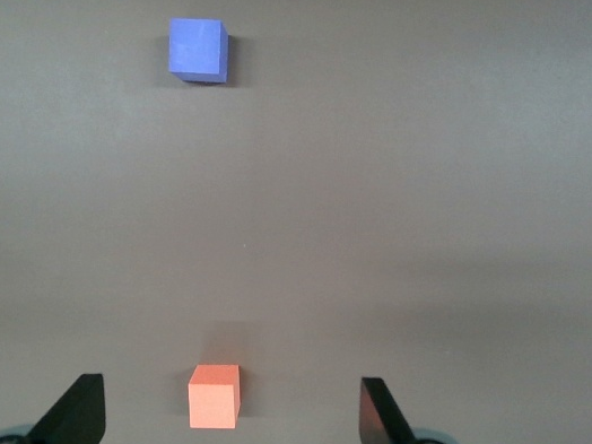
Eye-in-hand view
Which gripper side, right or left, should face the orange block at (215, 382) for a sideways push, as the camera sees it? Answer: left
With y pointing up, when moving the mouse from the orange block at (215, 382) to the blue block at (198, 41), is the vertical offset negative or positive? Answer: positive
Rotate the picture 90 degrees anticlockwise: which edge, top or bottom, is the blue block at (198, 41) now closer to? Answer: bottom
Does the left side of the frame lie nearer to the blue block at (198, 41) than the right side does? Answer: yes
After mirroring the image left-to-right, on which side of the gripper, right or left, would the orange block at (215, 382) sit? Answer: right
